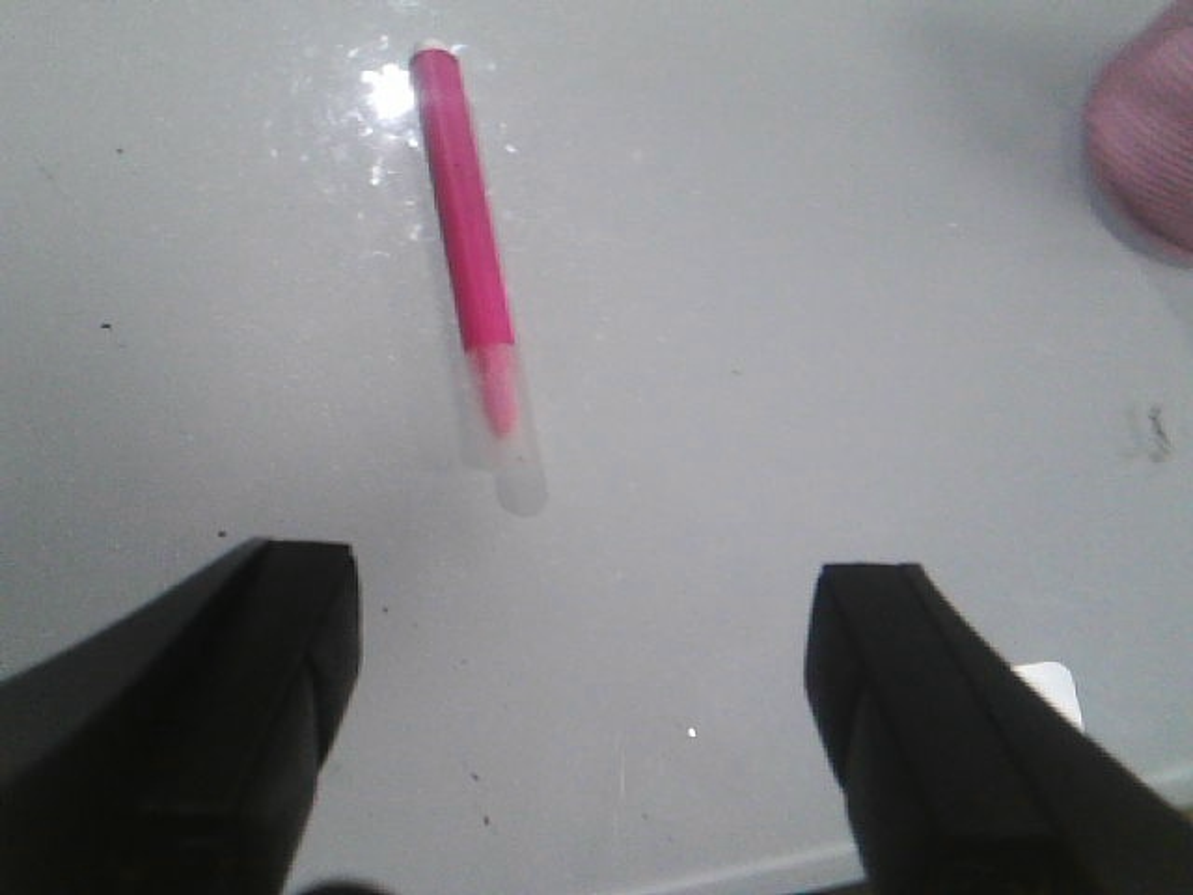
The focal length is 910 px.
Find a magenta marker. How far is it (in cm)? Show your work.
Pixel: (470, 247)
Endpoints: (428, 41), (522, 509)
Apparent size = sqrt((522 - 428)^2 + (509 - 41)^2) = 477 px
Real size ≈ 14.6 cm
Depth = focal length * real size / apparent size = 910 * 14.6 / 477 = 27.9 cm
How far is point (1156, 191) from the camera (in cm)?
27.2
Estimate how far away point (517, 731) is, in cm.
25.7
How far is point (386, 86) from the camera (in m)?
0.293
